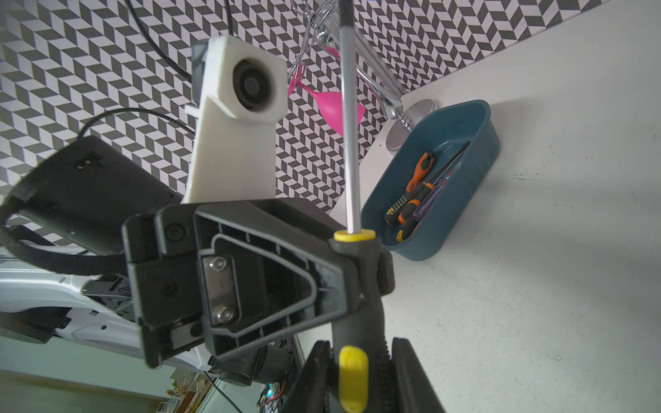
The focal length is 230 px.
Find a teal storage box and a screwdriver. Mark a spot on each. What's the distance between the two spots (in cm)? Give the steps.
Teal storage box: pixel (458, 124), depth ≈ 38.8 cm
Screwdriver: pixel (425, 162), depth ≈ 40.6 cm
Gap across the image ≈ 7.4 cm
Depth gap = 40.6 - 38.8 = 1.8 cm
Distance = √(gap across the image² + depth gap²) = √(7.4² + 1.8²) = 7.6 cm
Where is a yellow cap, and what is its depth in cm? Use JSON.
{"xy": [354, 364], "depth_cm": 7.1}
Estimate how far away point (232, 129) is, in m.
0.117
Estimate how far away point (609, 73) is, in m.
0.267
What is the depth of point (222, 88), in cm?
10.6
